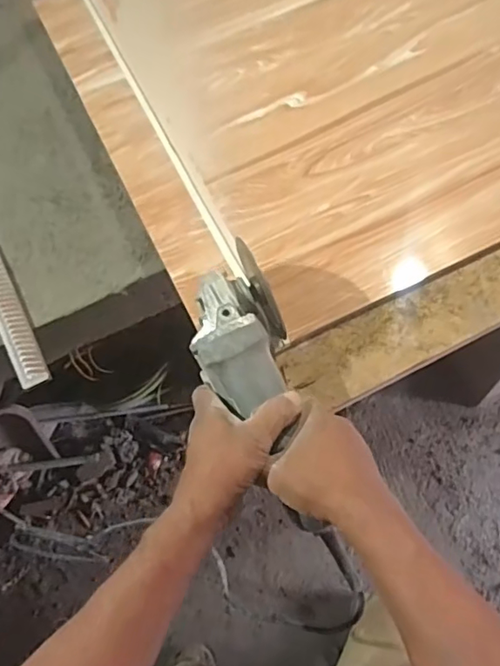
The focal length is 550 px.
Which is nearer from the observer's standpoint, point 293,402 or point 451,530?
point 293,402

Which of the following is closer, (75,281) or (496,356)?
(75,281)

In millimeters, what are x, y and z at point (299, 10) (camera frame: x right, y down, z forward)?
(69, -422, 778)

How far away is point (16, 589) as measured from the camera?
1368 mm

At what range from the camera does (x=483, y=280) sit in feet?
1.898

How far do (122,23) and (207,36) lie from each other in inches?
4.61

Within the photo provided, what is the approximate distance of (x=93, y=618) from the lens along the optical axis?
0.354 meters

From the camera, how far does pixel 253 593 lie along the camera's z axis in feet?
4.274

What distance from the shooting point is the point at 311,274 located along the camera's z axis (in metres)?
0.586

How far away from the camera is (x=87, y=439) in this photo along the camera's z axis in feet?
5.308

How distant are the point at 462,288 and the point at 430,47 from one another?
34.7cm

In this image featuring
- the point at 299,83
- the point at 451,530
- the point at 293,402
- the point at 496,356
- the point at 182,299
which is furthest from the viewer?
the point at 451,530

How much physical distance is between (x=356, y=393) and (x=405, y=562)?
0.203 m

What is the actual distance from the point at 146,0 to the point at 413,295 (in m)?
0.552

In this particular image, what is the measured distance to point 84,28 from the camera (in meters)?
0.789

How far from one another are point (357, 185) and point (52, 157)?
39.1 cm

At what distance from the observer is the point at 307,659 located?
120.8 centimetres

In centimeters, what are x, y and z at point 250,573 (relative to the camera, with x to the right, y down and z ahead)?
(0.2, 60.2, 131.9)

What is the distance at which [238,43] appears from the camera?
2.479 feet

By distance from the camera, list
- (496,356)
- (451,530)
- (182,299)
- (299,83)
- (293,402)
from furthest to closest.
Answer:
(451,530), (496,356), (299,83), (182,299), (293,402)

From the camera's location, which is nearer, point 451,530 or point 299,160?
point 299,160

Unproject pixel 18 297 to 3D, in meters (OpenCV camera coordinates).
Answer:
(-0.256, -0.036, 0.647)

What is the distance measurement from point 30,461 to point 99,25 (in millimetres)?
1153
